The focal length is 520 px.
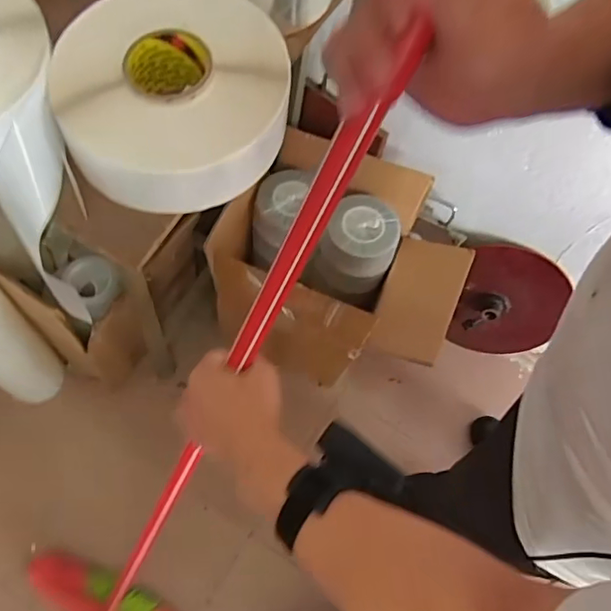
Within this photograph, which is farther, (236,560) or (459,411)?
(459,411)

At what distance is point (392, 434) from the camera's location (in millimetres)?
1255

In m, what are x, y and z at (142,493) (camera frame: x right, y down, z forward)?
(-0.384, 0.441, 1.120)

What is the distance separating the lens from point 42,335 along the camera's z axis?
0.972 metres

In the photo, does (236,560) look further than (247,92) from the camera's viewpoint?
Yes

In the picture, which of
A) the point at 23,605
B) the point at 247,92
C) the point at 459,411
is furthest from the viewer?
the point at 459,411

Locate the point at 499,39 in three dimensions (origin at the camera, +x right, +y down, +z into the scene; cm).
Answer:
(8.7, -12.0, 28.0)

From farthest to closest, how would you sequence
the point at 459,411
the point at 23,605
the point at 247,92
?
1. the point at 459,411
2. the point at 23,605
3. the point at 247,92

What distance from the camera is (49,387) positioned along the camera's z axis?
3.478 ft

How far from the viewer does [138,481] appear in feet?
3.703

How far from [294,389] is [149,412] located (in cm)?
35.3

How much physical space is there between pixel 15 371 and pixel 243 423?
2.484ft

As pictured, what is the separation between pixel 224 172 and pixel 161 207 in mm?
71

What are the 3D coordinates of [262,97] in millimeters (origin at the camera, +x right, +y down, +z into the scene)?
(-46, -188, 516)

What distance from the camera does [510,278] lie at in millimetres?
1208

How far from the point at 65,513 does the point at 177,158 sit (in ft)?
3.080

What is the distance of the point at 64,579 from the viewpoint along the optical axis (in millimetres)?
922

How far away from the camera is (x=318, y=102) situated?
1.087 meters

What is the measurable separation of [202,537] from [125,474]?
9.41 inches

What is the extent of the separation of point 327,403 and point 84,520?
0.628 meters

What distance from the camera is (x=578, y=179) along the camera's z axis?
1.011m

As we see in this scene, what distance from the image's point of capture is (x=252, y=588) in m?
1.052
